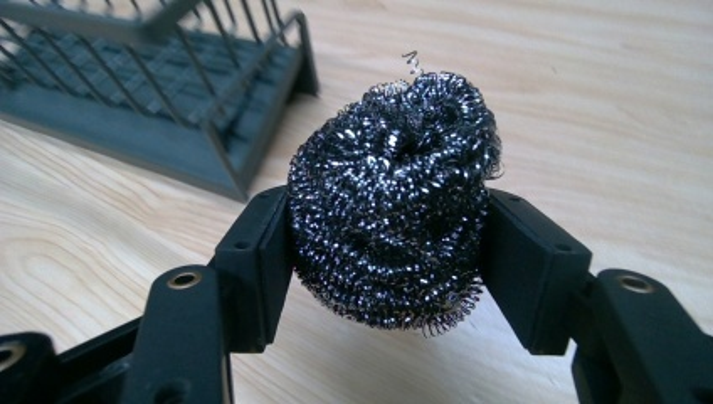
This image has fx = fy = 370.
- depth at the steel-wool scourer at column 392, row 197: 0.074 meters
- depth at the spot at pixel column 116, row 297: 0.181 meters
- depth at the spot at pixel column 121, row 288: 0.183 meters
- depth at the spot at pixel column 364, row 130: 0.084 meters
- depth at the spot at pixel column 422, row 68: 0.251 meters
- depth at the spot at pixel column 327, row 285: 0.082 meters
